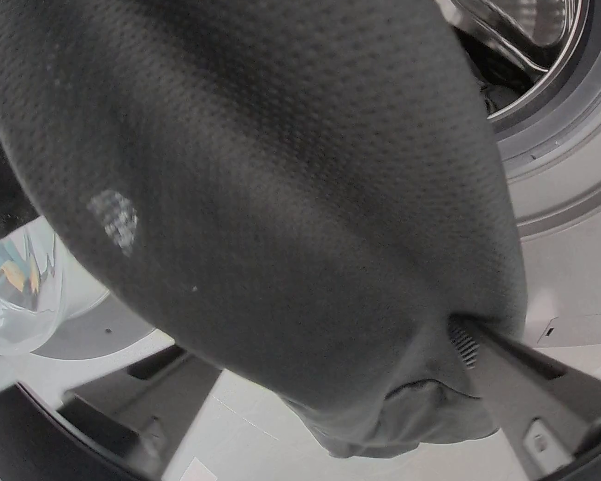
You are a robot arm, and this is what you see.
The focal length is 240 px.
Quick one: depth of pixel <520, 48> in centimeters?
19.2 cm

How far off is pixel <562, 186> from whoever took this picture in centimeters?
10.7 cm

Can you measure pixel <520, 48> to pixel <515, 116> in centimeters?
25.9 cm

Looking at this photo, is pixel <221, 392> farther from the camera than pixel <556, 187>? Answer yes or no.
yes

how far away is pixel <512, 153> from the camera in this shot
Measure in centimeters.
11.6 cm

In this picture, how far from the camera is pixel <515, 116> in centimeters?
12.7 cm

